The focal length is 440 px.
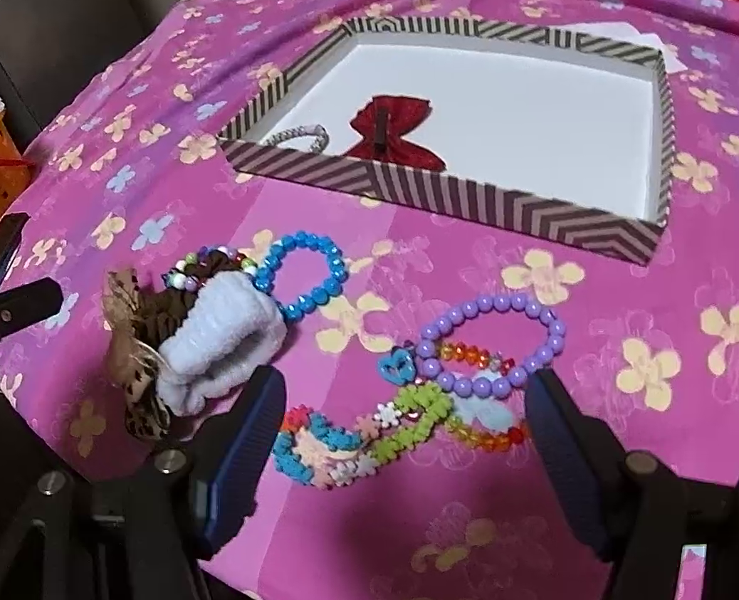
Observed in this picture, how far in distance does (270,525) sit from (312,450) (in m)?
0.05

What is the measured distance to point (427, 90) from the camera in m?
0.35

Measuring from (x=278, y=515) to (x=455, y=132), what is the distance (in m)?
0.29

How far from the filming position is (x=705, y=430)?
0.531 ft

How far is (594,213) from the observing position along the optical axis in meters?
0.20

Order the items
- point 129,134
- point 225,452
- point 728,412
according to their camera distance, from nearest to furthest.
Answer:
point 225,452, point 728,412, point 129,134

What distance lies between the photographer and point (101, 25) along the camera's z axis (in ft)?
3.50

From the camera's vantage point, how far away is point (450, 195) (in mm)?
250

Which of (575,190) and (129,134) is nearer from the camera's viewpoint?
(575,190)

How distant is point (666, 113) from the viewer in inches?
9.43

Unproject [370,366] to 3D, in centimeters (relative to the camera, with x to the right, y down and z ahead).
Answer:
(0.0, 3.5, 22.9)

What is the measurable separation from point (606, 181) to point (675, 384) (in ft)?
0.48

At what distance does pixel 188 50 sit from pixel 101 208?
14.90 inches

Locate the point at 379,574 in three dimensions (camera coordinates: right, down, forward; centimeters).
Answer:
(0.2, 12.6, 17.1)

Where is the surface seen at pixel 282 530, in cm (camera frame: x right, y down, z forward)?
(-4.4, 11.4, 19.1)

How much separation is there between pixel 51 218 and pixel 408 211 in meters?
0.42

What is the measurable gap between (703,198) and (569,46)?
0.640 ft

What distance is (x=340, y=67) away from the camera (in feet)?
1.36

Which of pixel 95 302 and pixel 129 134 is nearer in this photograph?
pixel 95 302

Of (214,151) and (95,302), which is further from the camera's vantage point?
(214,151)

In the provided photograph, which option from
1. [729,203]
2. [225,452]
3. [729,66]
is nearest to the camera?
[225,452]

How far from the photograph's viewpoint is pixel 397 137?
1.018ft

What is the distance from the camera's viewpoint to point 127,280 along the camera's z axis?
274 mm
